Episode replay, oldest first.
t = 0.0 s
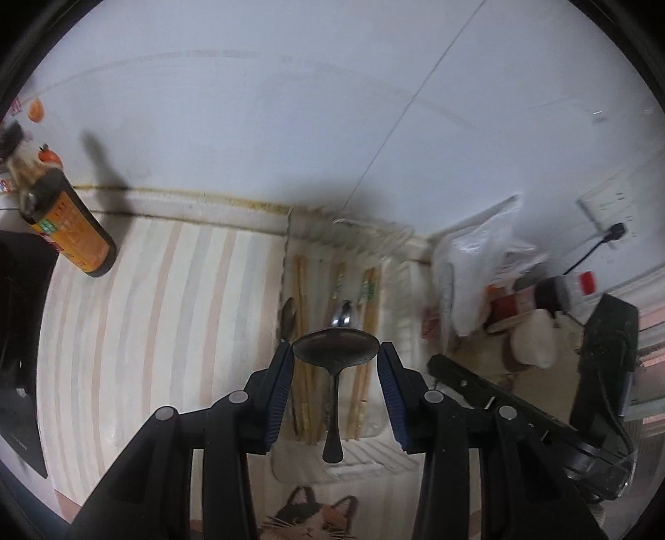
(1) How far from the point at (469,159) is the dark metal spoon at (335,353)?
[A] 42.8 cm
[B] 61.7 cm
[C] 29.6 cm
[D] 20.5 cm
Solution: D
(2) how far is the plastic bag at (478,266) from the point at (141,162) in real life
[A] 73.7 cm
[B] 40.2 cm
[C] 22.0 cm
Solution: B
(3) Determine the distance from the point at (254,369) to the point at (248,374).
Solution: 0.9 cm.
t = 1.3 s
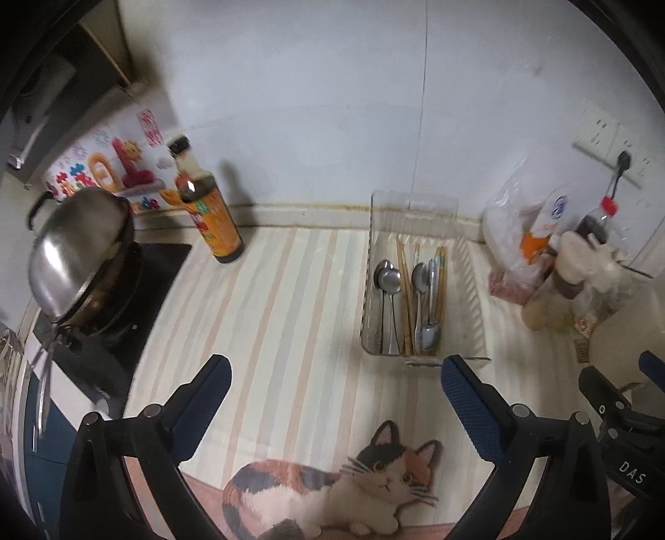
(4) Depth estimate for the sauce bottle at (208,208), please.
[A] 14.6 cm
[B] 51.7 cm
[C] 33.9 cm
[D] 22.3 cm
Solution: C
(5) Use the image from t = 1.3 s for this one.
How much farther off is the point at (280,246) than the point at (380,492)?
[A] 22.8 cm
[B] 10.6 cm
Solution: A
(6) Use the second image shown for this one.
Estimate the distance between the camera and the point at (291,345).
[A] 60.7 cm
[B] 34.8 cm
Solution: B
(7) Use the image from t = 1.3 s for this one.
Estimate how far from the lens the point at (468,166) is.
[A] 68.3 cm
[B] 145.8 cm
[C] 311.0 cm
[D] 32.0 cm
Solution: D
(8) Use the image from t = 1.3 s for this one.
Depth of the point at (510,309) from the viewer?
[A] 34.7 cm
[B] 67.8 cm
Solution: A
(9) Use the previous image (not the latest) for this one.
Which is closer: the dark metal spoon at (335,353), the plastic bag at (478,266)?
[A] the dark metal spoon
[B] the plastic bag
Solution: A
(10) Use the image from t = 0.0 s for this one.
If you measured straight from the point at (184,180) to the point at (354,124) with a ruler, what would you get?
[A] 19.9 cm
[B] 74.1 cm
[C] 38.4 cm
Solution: A
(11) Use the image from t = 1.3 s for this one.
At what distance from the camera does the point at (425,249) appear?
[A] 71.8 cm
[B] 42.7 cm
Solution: B
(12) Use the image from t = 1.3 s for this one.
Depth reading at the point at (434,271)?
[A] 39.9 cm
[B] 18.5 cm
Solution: A
